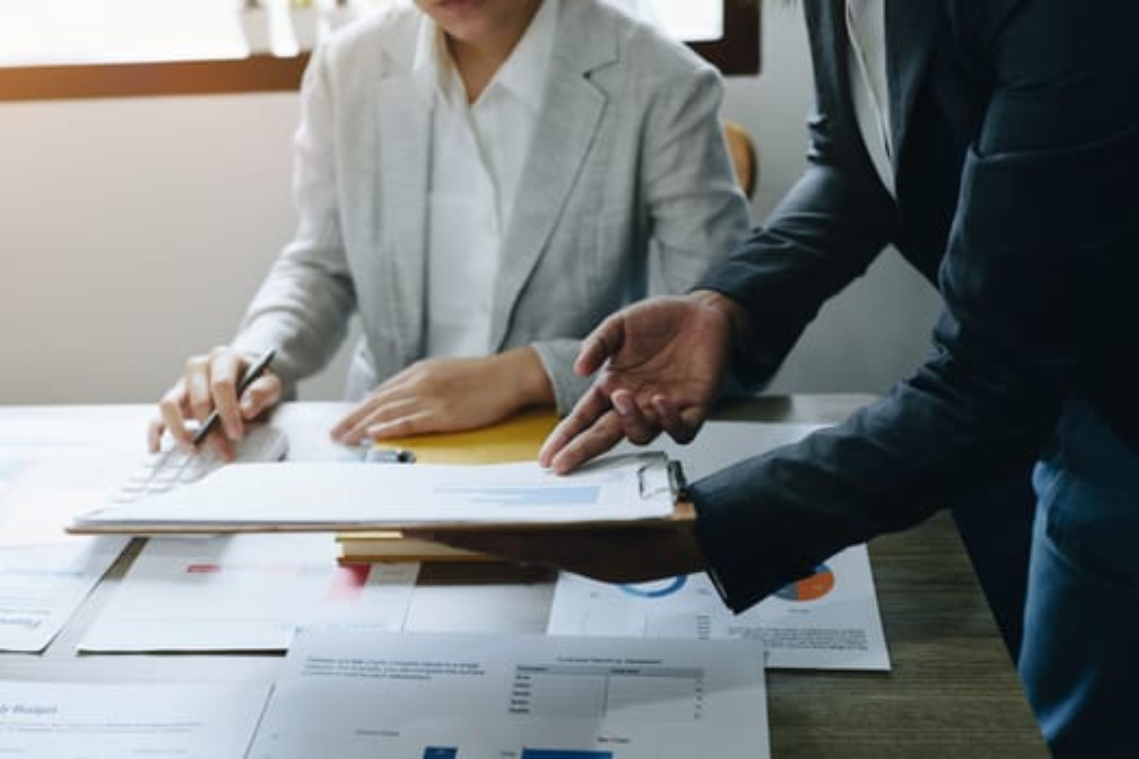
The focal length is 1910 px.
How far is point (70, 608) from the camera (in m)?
1.152
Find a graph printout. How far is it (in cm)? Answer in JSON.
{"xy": [782, 619], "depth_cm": 111.8}
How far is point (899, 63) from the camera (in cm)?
108.7
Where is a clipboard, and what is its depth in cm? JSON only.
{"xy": [402, 499], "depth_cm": 104.9}
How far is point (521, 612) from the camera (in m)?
1.134
